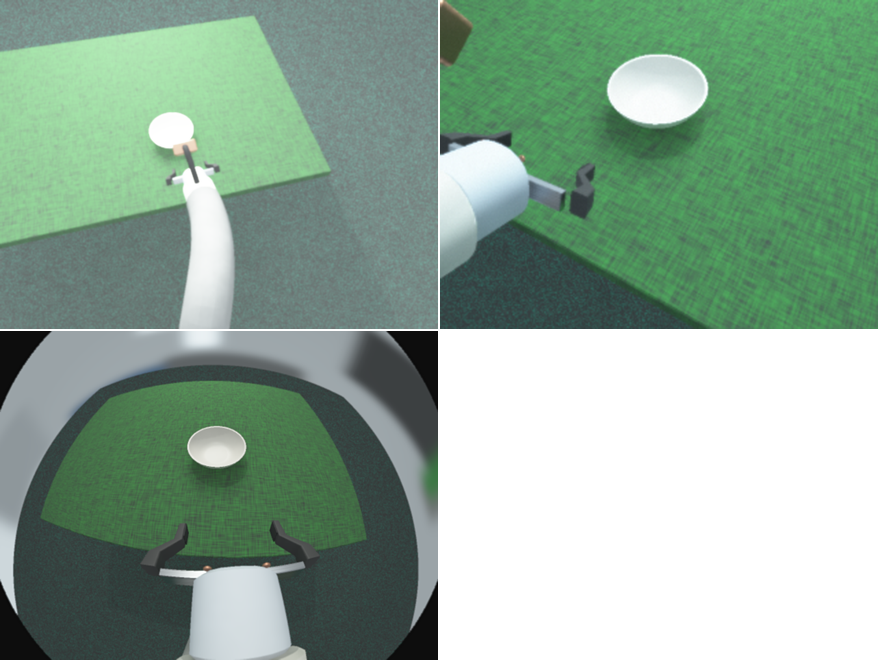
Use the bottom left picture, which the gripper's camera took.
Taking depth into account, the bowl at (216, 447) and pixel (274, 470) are 0.162 metres apart.
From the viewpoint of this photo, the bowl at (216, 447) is 0.368 metres away.
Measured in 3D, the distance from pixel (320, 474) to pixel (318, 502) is 0.098 metres.
